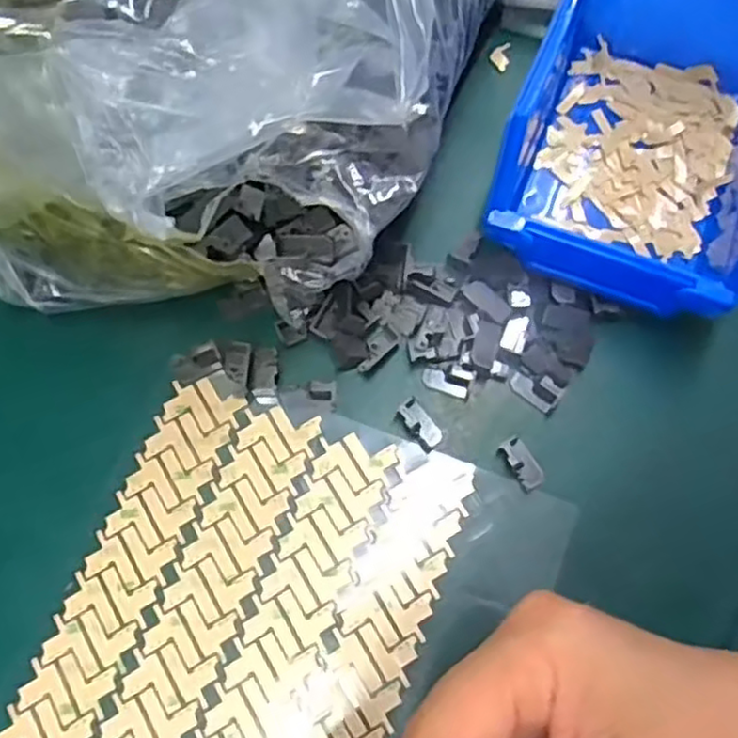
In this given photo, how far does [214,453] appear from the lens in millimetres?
288

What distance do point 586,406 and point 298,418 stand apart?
0.398 ft

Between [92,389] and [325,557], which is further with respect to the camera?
[92,389]

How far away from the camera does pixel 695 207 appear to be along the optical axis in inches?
12.31

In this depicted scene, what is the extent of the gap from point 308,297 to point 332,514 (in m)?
0.087

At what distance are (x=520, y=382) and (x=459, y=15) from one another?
146 mm

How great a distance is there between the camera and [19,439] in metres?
0.296

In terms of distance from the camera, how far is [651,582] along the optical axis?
0.881 ft

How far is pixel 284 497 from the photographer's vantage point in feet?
0.925

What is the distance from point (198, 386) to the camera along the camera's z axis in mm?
297

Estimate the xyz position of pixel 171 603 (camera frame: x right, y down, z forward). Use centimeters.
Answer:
(-7.6, 9.0, 27.0)

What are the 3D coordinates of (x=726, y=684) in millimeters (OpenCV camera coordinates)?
(87, 77, 165)

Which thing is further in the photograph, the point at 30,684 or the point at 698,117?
the point at 698,117

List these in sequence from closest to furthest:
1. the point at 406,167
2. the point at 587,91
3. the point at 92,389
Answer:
the point at 406,167 → the point at 92,389 → the point at 587,91

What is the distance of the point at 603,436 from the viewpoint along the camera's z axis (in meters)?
0.287

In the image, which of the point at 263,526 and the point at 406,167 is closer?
the point at 406,167

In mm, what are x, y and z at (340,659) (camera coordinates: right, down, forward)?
(-10, 110, 262)

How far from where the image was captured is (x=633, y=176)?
31.7 centimetres

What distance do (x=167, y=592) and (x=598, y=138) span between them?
27.4 centimetres

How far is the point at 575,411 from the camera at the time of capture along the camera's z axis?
11.38 inches

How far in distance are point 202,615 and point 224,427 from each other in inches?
2.92

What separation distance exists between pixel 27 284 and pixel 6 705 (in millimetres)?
162

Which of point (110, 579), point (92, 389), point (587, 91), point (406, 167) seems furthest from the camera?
point (587, 91)
